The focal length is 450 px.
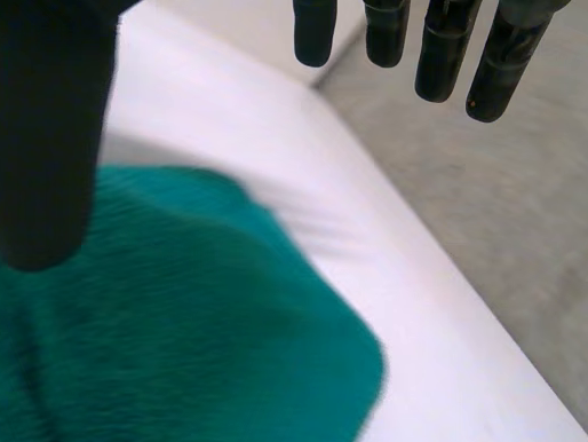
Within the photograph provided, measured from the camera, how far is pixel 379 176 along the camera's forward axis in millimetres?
773

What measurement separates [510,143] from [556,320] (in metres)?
0.257

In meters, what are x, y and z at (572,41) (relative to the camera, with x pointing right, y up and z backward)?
(0.390, 0.251, -0.624)

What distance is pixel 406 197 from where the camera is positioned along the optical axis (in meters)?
0.763

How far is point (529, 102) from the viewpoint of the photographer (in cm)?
65.2

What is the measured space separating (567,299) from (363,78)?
52.5 cm

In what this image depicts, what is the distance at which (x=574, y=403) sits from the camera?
562mm

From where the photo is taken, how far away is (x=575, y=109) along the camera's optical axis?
0.608 meters

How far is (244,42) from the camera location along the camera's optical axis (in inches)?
30.97

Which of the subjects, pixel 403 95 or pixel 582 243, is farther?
pixel 403 95

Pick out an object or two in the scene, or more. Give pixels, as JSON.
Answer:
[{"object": "towel", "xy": [165, 353]}]

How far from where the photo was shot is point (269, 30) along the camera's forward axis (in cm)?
79.4

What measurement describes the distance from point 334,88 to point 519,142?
392 millimetres

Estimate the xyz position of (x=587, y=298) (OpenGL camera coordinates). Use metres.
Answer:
(0.377, -0.099, -0.571)

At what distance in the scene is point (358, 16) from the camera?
85.8 centimetres

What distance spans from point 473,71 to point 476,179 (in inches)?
6.97

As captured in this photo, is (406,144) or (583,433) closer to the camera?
(583,433)
